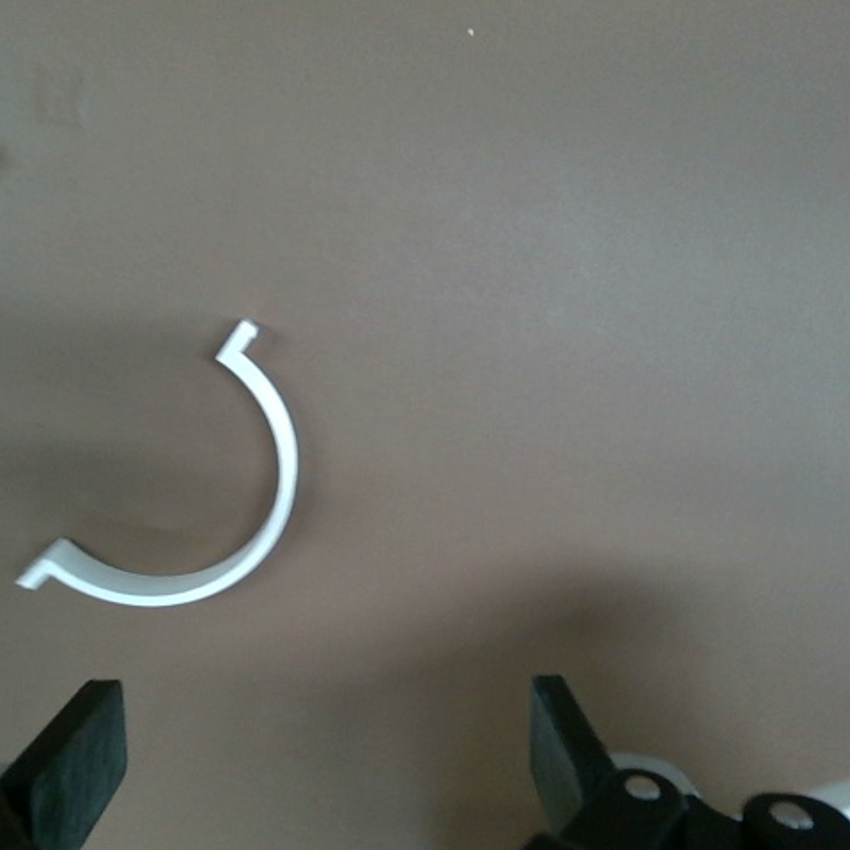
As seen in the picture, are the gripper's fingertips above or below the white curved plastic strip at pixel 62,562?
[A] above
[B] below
[B]

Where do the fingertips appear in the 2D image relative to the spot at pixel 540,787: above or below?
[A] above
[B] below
[A]

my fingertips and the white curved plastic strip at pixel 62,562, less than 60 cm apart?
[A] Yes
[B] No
[A]

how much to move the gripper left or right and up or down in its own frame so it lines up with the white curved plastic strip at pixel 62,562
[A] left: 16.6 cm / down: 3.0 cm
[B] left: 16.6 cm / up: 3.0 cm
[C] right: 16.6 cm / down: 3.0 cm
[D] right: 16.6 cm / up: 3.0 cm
[A]

